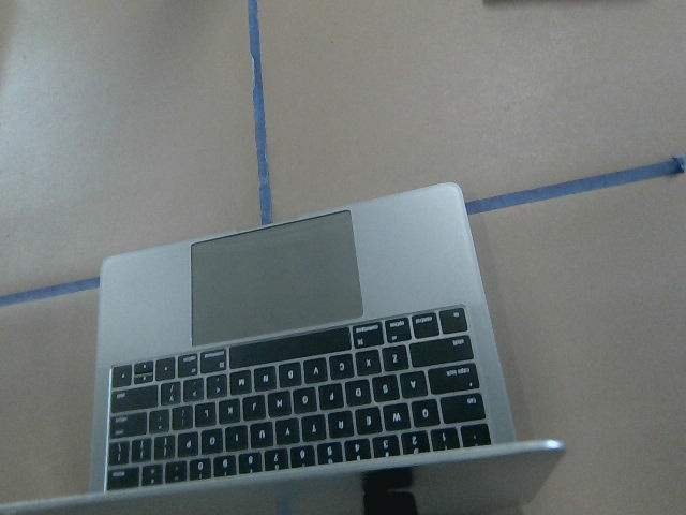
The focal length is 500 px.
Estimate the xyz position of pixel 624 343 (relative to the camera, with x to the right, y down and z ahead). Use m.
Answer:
(0.177, 0.056, 0.314)

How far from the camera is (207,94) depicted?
1.544 ft

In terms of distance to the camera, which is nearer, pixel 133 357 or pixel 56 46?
pixel 133 357

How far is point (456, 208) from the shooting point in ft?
1.189

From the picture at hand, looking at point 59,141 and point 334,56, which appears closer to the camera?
point 334,56

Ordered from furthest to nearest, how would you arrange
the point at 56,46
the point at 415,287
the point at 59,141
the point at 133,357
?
1. the point at 56,46
2. the point at 59,141
3. the point at 133,357
4. the point at 415,287

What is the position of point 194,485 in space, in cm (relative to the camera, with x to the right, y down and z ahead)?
(-5.2, 8.0, 17.2)

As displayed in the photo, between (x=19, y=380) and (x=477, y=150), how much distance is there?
16.70 inches

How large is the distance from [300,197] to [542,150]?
0.191 metres

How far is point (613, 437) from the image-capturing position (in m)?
0.299

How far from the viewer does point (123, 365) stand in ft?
1.283

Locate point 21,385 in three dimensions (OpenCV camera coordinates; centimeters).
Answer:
(-27.3, 11.0, 41.8)

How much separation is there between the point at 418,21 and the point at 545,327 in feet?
0.928

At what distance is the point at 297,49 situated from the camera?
0.461m

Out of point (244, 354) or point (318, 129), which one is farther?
point (318, 129)

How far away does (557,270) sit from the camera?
338 mm

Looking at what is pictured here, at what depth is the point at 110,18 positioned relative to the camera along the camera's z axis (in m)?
0.542

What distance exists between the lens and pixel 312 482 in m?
0.173

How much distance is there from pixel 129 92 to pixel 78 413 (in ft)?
1.009

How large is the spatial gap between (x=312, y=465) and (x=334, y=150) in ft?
0.797

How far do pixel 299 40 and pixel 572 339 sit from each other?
1.145ft

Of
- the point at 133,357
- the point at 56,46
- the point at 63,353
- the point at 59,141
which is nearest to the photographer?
the point at 133,357

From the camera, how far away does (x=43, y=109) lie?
1.711ft
